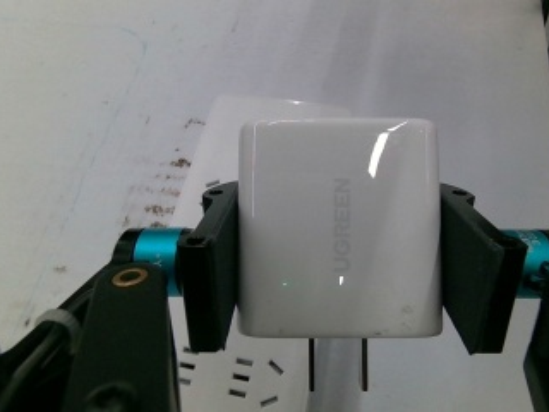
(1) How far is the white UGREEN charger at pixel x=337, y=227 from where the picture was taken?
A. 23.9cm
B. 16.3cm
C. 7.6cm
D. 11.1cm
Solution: C
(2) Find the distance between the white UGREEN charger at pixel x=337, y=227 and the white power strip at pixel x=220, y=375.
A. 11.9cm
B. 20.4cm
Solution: A
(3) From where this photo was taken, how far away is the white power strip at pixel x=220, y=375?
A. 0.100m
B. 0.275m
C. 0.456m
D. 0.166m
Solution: D
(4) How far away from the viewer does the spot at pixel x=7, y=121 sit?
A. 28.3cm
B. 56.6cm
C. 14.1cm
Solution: A
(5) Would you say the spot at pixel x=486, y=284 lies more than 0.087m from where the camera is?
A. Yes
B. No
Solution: B
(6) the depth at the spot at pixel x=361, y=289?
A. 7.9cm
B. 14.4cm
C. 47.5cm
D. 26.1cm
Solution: A
